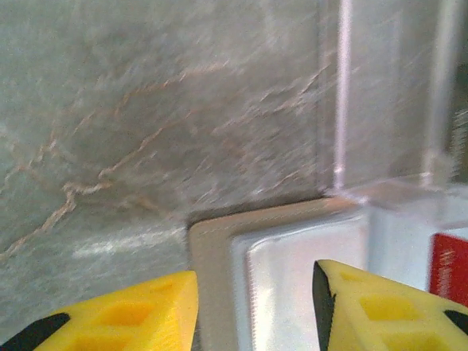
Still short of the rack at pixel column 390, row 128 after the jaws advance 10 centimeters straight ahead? No.
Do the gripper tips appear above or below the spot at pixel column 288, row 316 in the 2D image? Above.
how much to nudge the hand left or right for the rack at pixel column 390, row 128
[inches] Right by 2.4 inches.
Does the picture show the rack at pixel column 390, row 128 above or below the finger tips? Above.
